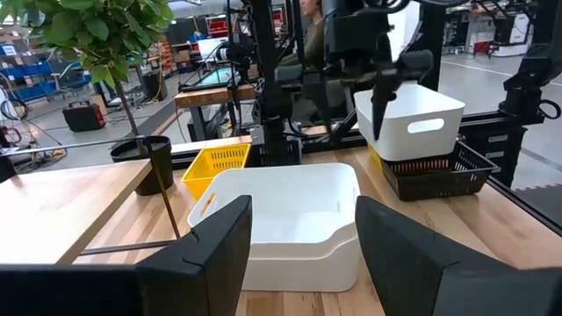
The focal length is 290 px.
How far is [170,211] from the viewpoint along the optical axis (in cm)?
42.6

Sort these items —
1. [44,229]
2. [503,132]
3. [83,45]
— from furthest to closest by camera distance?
1. [503,132]
2. [83,45]
3. [44,229]

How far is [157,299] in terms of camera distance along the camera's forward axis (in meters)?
0.04

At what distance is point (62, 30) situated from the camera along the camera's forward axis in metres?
0.40

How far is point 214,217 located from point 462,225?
435 millimetres

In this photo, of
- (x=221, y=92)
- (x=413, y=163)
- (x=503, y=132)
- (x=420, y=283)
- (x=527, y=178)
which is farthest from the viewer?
(x=527, y=178)

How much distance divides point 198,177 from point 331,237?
0.36 m

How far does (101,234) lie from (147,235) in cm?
9.3

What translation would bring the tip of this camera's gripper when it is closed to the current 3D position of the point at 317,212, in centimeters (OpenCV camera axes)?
(4.6, 6.6, 35.2)

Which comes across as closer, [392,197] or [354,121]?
[392,197]

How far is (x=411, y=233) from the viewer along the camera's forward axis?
7.5cm

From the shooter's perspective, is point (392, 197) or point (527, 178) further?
point (527, 178)

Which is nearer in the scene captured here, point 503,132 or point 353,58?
point 353,58

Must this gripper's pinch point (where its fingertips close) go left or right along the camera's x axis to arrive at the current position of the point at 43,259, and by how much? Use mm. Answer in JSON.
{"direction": "left", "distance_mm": 199}

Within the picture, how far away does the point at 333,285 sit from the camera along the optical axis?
1.085 feet

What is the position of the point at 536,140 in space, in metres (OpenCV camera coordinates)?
(2.249, -0.173, 2.490)

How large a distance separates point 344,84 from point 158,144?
0.44m

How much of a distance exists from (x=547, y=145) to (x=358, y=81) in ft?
9.79

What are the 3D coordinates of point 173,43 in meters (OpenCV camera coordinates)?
(-1.671, -1.787, 4.318)

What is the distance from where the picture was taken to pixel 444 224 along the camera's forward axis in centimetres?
41.2

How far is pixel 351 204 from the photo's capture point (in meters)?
0.40

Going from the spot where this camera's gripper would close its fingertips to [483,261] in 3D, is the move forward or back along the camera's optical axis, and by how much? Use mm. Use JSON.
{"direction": "back", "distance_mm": 48}

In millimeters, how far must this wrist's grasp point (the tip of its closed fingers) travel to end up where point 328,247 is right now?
223

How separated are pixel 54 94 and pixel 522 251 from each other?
5.91 metres

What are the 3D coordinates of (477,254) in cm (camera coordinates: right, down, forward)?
(4.5, 2.2, 6.5)

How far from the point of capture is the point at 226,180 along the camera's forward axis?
0.44 m

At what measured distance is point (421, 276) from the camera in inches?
2.62
